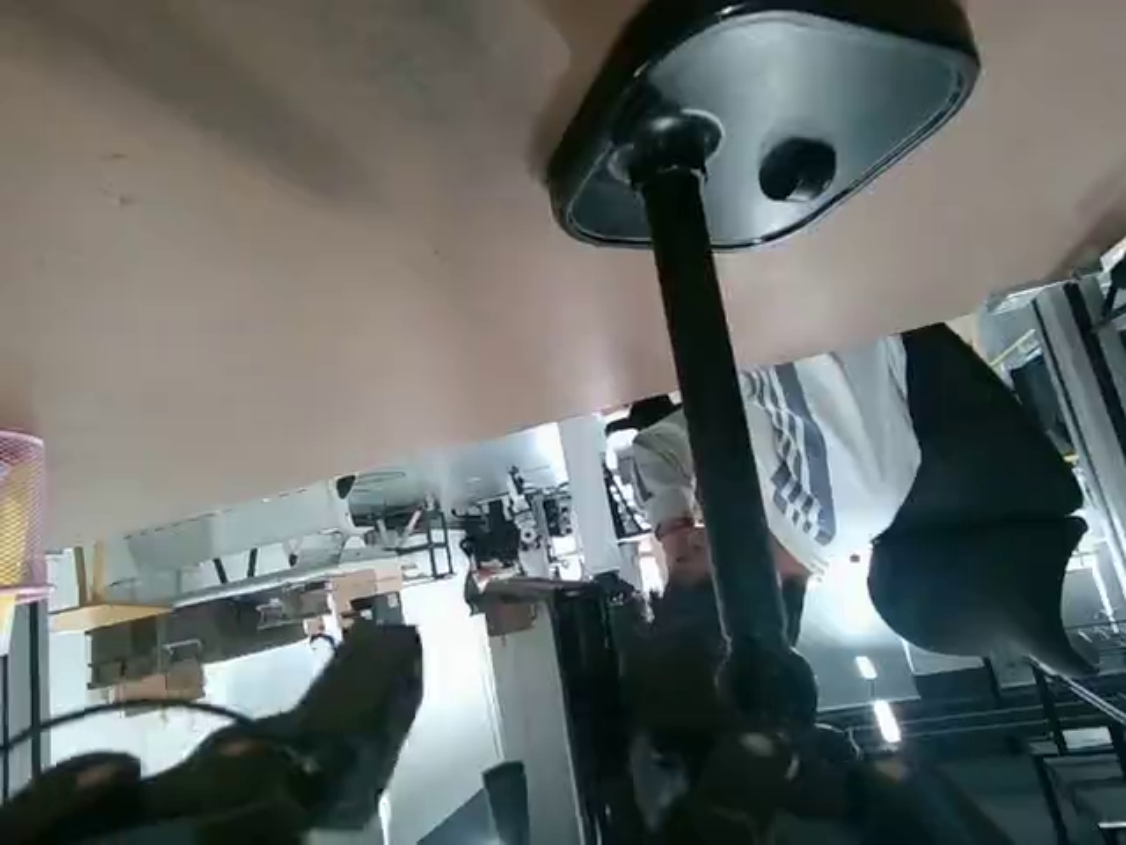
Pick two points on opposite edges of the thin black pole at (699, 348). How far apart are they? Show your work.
Real size ~ 14.9 cm
Edge pixels: (665, 169), (756, 643)
Size in pixels = sqrt((756 - 665)**2 + (643 - 169)**2) = 483 px
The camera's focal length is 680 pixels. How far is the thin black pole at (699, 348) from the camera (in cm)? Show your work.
Distance = focal length * real size / size in pixels = 680 * 14.9 / 483 = 21.0 cm
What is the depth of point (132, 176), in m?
0.21
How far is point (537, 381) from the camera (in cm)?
51.6
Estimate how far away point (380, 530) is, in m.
4.83
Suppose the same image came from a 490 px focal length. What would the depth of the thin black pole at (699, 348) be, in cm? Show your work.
Distance = focal length * real size / size in pixels = 490 * 14.9 / 483 = 15.1 cm
